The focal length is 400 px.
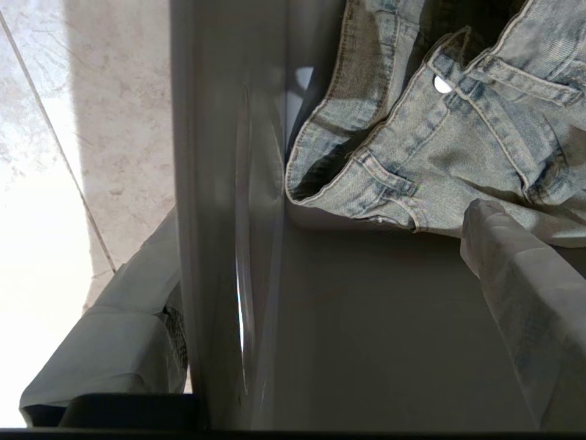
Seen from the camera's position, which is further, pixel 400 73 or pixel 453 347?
pixel 400 73

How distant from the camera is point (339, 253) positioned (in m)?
0.276

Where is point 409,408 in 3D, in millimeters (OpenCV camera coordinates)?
(52, 84, 173)

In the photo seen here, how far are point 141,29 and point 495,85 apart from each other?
27.7cm

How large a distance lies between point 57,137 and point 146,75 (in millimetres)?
102

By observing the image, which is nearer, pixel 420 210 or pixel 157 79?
pixel 420 210

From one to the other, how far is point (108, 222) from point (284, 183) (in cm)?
20.7

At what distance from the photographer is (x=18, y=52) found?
13.28 inches

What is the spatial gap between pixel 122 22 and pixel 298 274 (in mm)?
255

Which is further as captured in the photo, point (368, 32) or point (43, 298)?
point (43, 298)

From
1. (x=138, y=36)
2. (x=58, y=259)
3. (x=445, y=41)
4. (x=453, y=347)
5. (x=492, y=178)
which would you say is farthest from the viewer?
(x=58, y=259)

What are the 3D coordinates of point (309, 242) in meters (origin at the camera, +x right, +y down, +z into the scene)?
(0.013, 0.016, 0.291)

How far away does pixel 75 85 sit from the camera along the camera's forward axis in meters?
0.349

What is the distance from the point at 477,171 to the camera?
0.287 meters

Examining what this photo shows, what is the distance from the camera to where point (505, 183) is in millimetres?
292

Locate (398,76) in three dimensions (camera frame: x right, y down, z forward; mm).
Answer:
(69, -94, 258)

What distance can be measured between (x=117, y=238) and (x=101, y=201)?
41 millimetres

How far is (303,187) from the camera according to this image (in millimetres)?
302

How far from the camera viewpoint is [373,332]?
214 millimetres

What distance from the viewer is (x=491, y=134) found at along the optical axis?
0.271 m

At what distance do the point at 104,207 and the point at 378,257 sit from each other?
0.904 feet

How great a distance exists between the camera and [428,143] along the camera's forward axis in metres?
0.279

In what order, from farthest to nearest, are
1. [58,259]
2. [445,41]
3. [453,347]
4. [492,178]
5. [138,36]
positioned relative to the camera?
[58,259] > [138,36] > [492,178] > [445,41] > [453,347]
